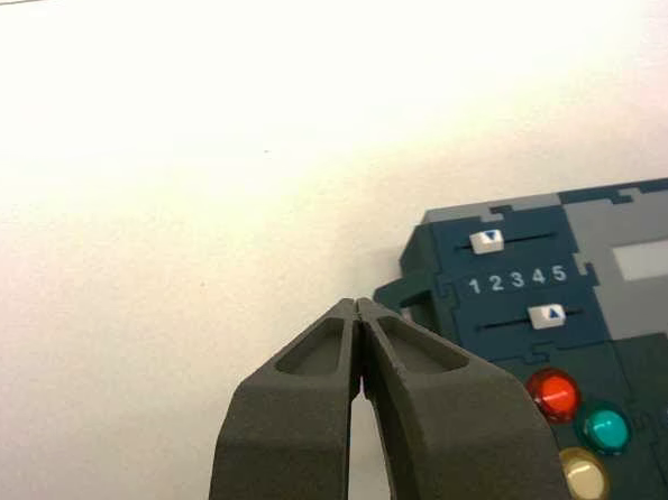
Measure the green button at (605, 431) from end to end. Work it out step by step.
Real span: about 2.4 cm
Edges: (593, 444), (621, 416)
Span in pixels = sqrt((621 - 593)^2 + (444 - 416)^2) = 40 px
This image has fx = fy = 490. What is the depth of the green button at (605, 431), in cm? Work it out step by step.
Distance from the camera = focal length * real span / span in pixels = 490 * 2.4 / 40 = 29.4 cm
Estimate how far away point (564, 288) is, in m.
0.32
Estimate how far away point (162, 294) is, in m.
0.41
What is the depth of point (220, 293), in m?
0.41
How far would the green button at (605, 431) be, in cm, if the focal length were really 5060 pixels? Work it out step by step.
Distance from the camera = focal length * real span / span in pixels = 5060 * 2.4 / 40 = 303.6 cm
